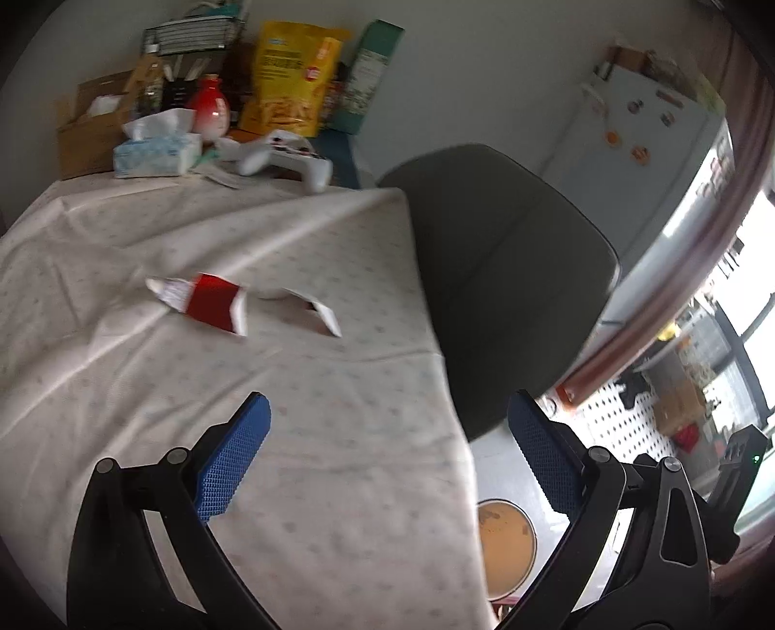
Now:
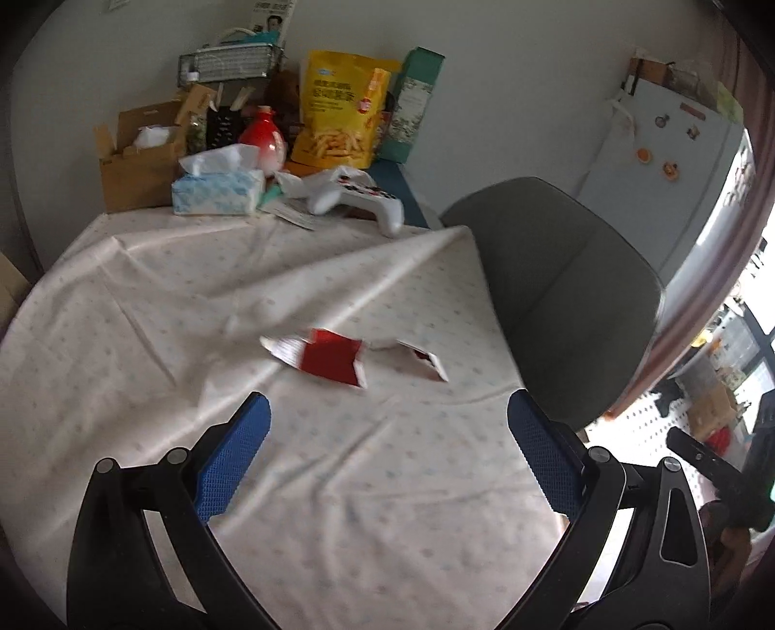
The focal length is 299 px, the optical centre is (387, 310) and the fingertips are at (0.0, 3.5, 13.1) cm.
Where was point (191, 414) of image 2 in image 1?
[84, 351]
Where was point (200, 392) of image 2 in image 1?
[94, 332]
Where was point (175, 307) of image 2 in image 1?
[95, 259]
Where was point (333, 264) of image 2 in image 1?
[240, 216]
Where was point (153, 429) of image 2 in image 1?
[53, 366]
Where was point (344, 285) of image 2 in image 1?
[247, 236]
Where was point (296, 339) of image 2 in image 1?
[184, 283]
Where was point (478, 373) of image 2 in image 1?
[379, 332]
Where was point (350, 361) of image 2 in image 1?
[228, 306]
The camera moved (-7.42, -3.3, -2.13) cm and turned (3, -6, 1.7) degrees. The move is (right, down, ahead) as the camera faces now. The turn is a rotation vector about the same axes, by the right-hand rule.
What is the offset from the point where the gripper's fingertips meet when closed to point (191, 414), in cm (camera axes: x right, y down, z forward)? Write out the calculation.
In image 1: (84, 351)
Lens distortion: too large to triangulate
Depth by eye ≈ 18.8 cm
Right of the camera ≈ -15.5 cm
Down from the camera ≈ 8.2 cm
From the fingertips = (right, down, depth) − fingertips = (-15.5, 8.2, 18.8) − (0.0, 3.5, 13.1) = (-15.5, 4.7, 5.7) cm
Would closing now pinch that exact spot? no
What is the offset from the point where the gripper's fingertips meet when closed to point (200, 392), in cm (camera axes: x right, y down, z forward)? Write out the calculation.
In image 1: (94, 332)
Lens distortion: too large to triangulate
Depth by eye ≈ 20.0 cm
Right of the camera ≈ -15.1 cm
Down from the camera ≈ 6.7 cm
From the fingertips = (right, down, depth) − fingertips = (-15.1, 6.7, 20.0) − (0.0, 3.5, 13.1) = (-15.1, 3.2, 6.9) cm
Would closing now pinch that exact spot? no
